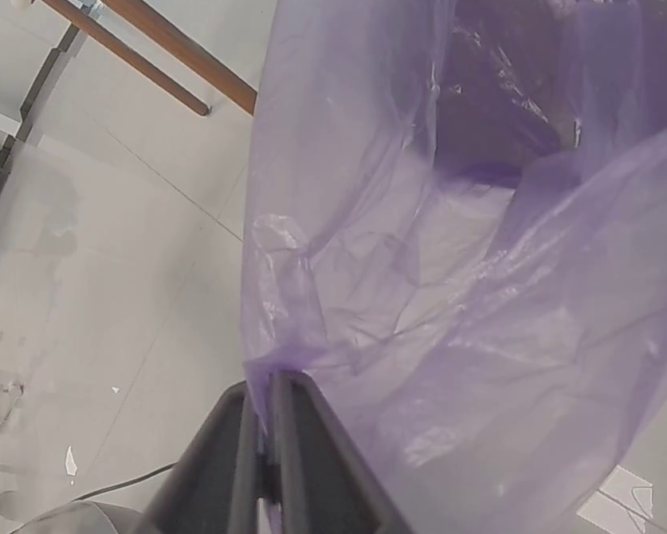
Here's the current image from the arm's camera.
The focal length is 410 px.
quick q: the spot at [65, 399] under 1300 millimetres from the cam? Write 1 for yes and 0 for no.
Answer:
1
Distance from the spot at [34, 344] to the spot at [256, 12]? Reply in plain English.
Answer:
From the spot at [256, 12] to the spot at [34, 344] it is 1196 millimetres.
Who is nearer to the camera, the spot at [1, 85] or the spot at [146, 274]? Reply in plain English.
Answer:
Weighing the spot at [1, 85] against the spot at [146, 274] for camera distance, the nearer is the spot at [146, 274].
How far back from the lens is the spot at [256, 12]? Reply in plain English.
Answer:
In camera coordinates, the spot at [256, 12] has a depth of 765 millimetres.
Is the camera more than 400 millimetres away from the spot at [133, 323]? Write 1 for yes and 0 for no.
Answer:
1
